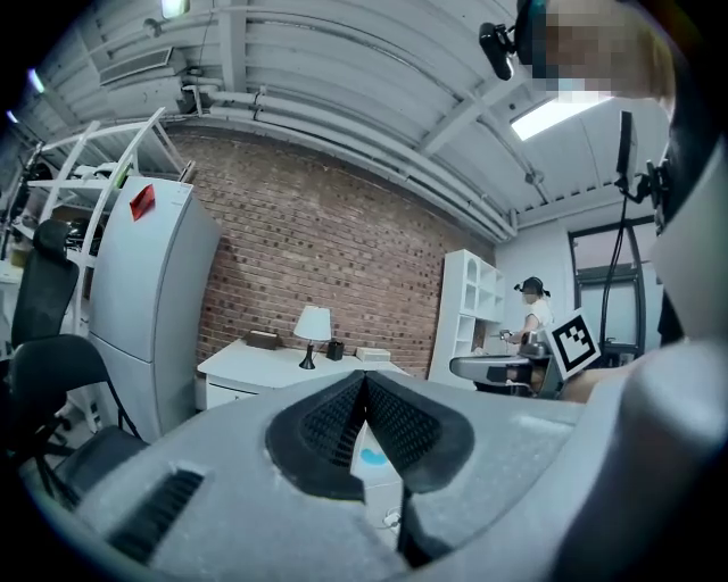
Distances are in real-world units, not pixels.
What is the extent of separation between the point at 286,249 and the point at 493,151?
2368mm

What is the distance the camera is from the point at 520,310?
195.3 centimetres

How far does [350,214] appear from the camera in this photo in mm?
1487

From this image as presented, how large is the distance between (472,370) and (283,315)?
1.28 m

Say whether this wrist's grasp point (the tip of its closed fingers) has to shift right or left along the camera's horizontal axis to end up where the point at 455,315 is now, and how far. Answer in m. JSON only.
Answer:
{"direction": "right", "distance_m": 0.884}

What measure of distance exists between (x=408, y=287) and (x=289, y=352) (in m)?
1.23

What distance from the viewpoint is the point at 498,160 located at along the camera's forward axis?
1408mm

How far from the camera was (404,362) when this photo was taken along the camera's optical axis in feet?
5.32

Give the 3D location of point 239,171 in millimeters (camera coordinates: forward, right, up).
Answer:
(1097, -1065, 1004)

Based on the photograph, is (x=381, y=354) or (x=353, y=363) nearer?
(x=353, y=363)

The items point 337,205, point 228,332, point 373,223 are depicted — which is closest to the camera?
point 228,332

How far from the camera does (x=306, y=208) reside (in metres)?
1.33

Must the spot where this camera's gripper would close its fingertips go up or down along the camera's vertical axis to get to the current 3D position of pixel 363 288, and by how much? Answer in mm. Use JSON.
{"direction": "up", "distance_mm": 57}

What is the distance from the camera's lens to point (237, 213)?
1.10m

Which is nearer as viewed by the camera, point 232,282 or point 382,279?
point 232,282

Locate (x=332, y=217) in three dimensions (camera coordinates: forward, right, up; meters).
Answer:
(1.415, -0.278, 0.618)

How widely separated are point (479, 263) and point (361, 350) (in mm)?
1592

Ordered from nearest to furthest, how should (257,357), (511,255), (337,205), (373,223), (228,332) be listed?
(257,357)
(228,332)
(337,205)
(373,223)
(511,255)

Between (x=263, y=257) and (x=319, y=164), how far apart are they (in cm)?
102.2

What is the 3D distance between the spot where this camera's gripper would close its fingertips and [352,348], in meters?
1.39

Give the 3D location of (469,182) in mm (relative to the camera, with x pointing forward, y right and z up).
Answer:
(1869, 1395, 1422)

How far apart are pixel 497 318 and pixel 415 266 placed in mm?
1379

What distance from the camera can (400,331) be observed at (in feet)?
5.33

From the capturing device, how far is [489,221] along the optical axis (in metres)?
1.97

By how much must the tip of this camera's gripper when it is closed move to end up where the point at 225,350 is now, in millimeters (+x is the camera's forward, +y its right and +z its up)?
(693, -812, -307)

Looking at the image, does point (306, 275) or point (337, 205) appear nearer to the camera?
point (306, 275)

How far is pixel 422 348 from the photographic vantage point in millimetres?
1724
